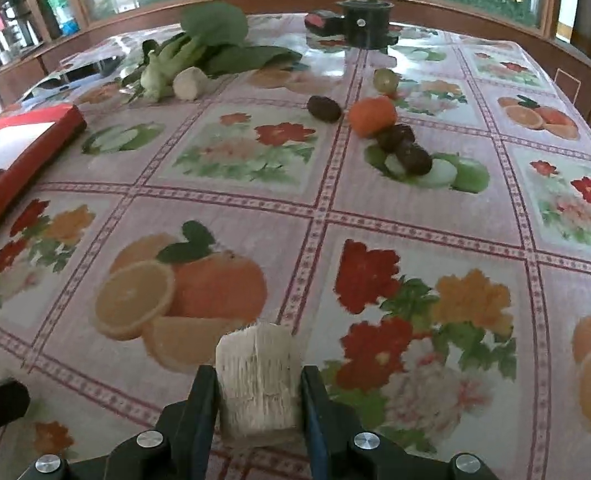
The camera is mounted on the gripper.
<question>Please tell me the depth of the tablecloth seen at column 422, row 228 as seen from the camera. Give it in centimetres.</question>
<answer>17.2 cm</answer>
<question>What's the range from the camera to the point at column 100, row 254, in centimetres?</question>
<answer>17.0 cm</answer>
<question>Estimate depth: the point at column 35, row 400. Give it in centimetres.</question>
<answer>11.3 cm</answer>
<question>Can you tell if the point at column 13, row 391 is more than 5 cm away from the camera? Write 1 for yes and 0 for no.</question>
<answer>1</answer>
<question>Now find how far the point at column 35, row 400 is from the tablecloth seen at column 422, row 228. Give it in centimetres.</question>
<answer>21.4 cm</answer>
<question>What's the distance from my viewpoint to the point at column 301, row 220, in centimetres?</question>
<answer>17.8 cm</answer>
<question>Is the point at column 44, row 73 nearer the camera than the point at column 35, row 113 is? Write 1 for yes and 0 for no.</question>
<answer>0</answer>
